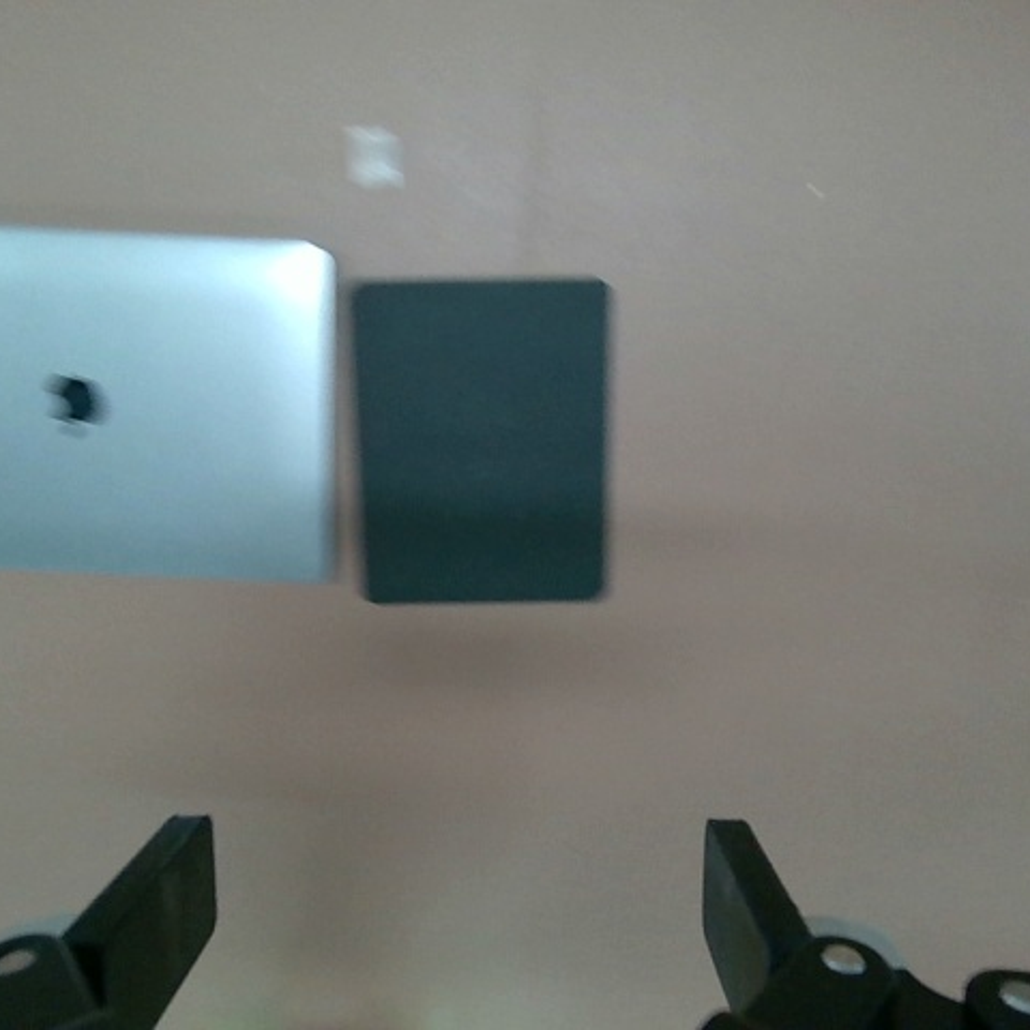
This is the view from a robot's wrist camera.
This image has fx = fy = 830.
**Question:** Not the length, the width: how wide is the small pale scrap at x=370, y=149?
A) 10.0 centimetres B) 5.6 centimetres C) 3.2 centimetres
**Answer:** C)

